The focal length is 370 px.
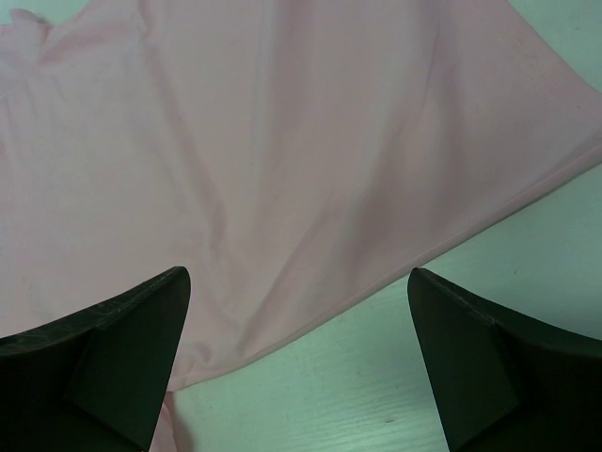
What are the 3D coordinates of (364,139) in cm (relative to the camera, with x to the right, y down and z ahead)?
(4.7, -6.1, 26.8)

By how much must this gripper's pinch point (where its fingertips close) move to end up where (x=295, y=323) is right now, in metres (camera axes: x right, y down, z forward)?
(0.001, 0.052, 0.115)

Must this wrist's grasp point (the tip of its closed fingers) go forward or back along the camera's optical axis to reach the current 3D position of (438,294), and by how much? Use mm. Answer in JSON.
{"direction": "back", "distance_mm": 35}

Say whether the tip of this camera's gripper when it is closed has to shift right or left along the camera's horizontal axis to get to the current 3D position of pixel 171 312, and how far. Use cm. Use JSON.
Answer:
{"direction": "left", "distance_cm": 4.2}

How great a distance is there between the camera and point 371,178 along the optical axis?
261mm

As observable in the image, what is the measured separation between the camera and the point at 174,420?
0.958 feet

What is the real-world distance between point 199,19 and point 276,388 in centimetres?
33.7

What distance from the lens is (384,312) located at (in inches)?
9.57

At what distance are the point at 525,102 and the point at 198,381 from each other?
0.994ft

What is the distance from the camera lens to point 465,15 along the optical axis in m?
0.26

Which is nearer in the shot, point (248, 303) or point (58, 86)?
point (248, 303)

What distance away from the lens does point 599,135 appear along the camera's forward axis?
0.21m

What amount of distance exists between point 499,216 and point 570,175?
0.145 feet

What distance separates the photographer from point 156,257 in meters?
0.33

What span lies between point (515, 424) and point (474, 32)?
0.844ft

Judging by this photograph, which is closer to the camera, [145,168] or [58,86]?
[145,168]

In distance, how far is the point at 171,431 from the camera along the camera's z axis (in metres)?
0.29

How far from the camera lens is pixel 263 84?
0.31 metres

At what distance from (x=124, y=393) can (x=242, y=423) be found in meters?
0.20

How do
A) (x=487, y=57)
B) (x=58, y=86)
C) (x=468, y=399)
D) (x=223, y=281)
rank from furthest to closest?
(x=58, y=86) → (x=223, y=281) → (x=487, y=57) → (x=468, y=399)

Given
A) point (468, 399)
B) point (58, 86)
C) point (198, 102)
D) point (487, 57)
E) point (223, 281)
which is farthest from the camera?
point (58, 86)

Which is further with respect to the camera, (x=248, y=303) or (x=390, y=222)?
(x=248, y=303)

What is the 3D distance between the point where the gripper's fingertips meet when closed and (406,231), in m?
0.12

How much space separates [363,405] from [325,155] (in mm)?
174

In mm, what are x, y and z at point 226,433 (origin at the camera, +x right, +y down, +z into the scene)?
(-54, 155, 273)

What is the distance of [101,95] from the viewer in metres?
0.39

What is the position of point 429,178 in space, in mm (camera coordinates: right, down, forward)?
(86, -31, 245)
